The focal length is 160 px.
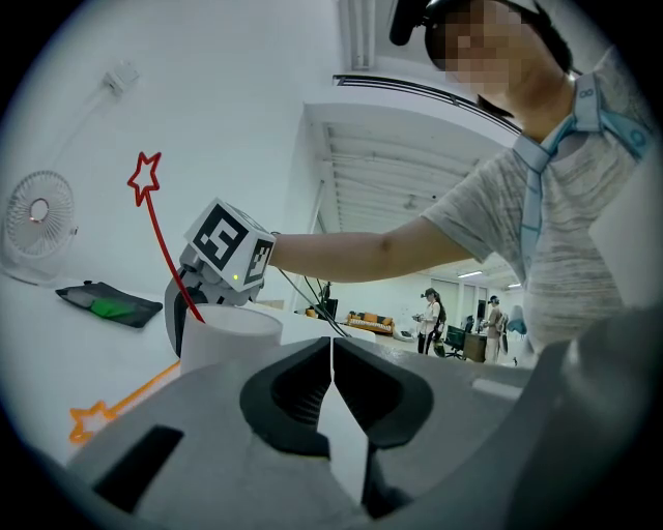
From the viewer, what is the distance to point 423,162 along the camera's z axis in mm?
1581

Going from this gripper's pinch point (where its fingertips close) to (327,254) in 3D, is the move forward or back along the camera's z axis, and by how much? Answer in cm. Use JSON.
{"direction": "forward", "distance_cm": 13.5}

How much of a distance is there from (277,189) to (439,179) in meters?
2.092

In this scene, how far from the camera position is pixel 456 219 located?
8.01 inches

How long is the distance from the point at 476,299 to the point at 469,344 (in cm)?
168.6

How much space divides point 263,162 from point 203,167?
0.429 m

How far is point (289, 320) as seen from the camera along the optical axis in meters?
0.564

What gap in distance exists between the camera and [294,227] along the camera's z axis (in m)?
1.497

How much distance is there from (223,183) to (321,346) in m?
0.785

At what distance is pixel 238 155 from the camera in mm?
597

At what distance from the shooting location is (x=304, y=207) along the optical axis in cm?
164.4

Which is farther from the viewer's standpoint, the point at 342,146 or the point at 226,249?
the point at 342,146

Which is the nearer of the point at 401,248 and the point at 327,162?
the point at 401,248

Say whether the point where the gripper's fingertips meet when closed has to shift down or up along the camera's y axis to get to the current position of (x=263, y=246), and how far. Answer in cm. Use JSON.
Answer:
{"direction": "up", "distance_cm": 7.2}

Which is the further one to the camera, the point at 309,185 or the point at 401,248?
the point at 309,185

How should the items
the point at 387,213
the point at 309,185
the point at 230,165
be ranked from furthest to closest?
the point at 387,213, the point at 309,185, the point at 230,165

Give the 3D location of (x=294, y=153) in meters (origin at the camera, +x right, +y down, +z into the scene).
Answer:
(-0.311, -0.912, 1.126)

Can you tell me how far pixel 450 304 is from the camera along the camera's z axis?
3.751 meters

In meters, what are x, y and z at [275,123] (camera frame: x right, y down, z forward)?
(-0.361, -0.884, 0.760)

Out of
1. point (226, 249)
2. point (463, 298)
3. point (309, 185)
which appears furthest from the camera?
point (463, 298)

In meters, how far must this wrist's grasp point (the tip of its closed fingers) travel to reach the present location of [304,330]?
0.433

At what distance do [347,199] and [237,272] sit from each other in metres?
2.886

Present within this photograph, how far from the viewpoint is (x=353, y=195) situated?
258.6 cm

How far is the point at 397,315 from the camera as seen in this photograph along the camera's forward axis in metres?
3.891

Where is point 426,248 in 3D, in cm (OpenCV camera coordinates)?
(15.3, -2.3, 23.1)

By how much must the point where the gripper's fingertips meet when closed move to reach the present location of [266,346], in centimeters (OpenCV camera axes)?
(-5.6, 0.7, -0.9)

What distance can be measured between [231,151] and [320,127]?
1.168 m
